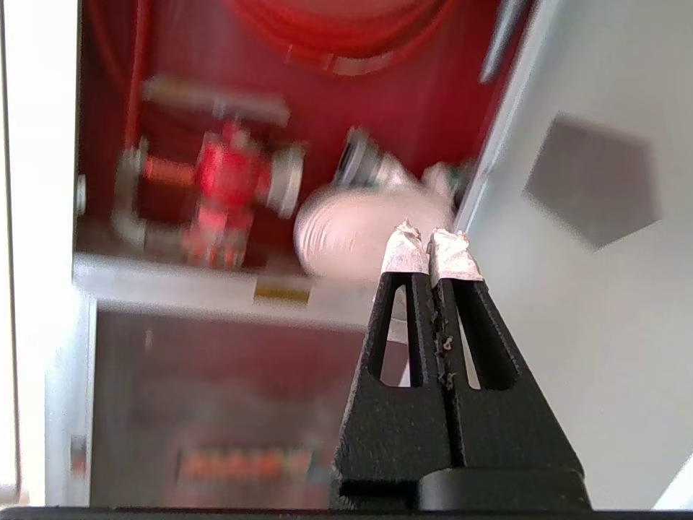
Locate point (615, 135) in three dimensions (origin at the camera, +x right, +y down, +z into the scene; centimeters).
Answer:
(27.5, -12.7, 45.6)

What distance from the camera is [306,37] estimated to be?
70.5 centimetres

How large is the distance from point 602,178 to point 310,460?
32.74 inches

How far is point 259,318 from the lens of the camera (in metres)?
0.821

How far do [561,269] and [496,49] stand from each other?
16.91 inches

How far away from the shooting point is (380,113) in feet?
2.769

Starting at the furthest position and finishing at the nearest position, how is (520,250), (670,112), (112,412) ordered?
1. (112,412)
2. (520,250)
3. (670,112)

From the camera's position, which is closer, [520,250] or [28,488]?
[520,250]

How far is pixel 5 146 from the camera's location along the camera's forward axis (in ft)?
2.763

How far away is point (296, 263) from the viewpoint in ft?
2.894

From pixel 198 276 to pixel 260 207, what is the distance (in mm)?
185

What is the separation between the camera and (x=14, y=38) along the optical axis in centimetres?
77.1

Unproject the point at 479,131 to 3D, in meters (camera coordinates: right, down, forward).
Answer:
(0.257, -0.246, 0.881)

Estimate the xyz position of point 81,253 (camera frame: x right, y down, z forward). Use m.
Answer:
(-0.392, -0.010, 0.736)

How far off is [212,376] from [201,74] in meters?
0.515

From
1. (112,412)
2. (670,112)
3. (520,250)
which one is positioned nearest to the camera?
(670,112)

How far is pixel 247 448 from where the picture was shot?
970mm

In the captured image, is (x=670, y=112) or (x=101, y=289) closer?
(x=670, y=112)

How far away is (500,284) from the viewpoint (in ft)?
2.163

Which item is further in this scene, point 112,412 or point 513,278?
point 112,412

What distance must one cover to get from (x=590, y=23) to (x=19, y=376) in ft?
4.012

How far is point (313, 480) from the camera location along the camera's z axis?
3.464ft

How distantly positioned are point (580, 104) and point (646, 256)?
8.95 inches
